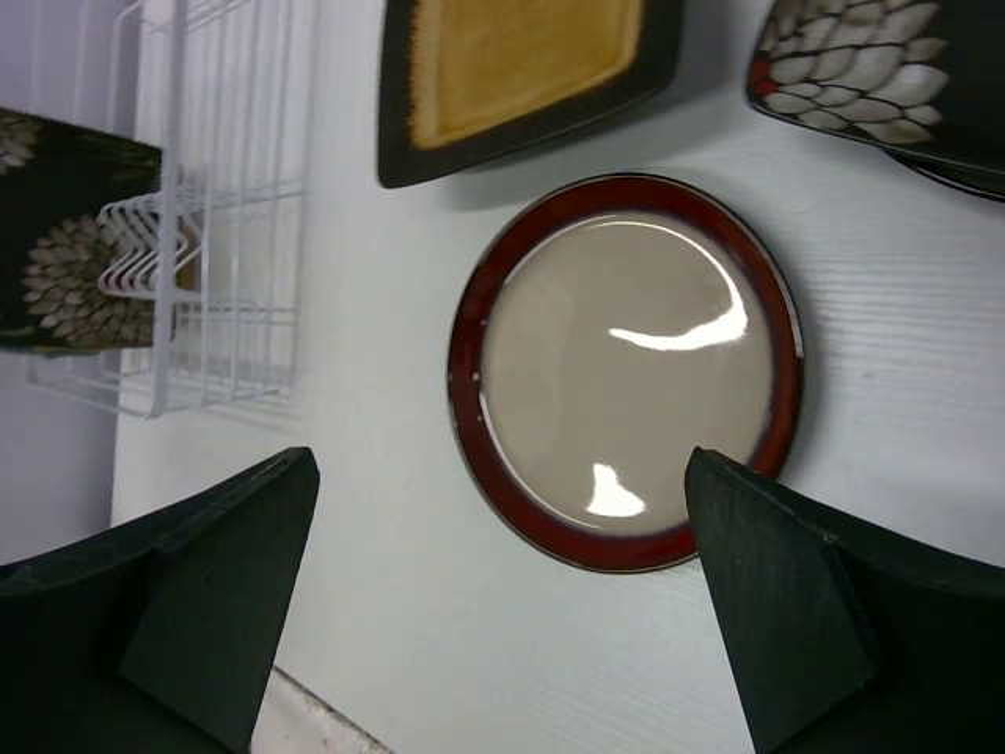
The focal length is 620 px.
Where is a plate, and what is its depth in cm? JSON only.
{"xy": [625, 336], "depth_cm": 33.0}
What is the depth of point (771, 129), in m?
0.29
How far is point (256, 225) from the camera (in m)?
0.57
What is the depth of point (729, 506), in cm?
11.9
